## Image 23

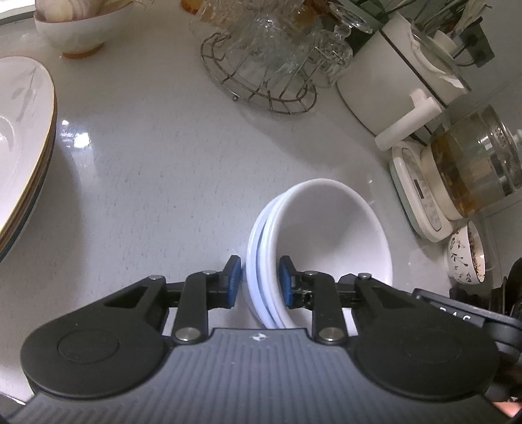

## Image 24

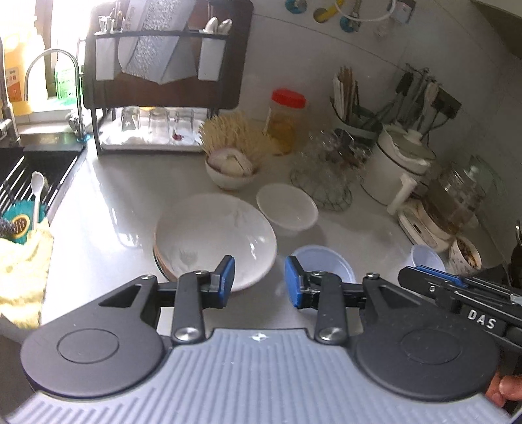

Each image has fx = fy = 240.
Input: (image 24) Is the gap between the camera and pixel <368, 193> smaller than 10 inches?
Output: Nope
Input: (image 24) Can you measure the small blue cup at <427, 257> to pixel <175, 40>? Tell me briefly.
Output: Looks like 28.3 inches.
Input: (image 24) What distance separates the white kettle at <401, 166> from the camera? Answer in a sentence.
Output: The camera is 21.1 inches from the white kettle at <401, 166>.
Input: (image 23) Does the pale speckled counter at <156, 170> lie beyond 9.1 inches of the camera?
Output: Nope
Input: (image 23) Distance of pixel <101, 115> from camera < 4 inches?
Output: Nope
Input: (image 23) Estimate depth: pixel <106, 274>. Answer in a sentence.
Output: It's about 5.2 inches away.
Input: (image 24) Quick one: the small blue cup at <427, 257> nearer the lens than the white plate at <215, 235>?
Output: Nope
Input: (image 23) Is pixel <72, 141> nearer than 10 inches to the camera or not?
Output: Yep
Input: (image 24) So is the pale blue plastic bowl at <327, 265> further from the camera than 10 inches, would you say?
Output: Yep
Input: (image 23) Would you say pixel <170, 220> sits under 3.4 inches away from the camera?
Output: Nope
